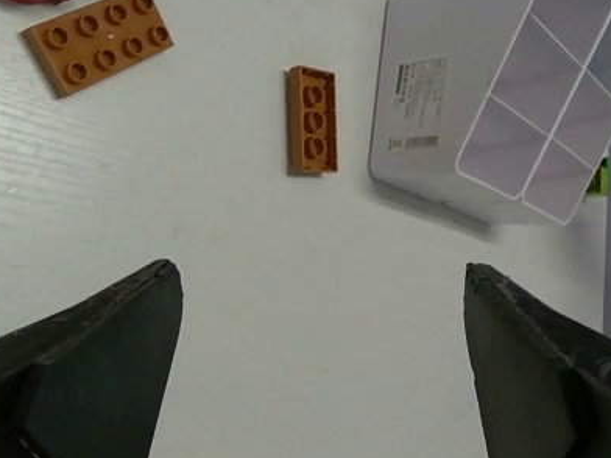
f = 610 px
Operator: Is the wide brown plate @ (100, 39) under 1 cm across? Yes or no?
Robot: no
Operator: The narrow brown plate @ (312, 120) is fixed in place; which horizontal direction should the wide brown plate @ (100, 39) be shifted to reach it?
Robot: right
Operator: Up or down in the image: which way must the narrow brown plate @ (312, 120) move to reach the wide brown plate @ (100, 39)?
Robot: up
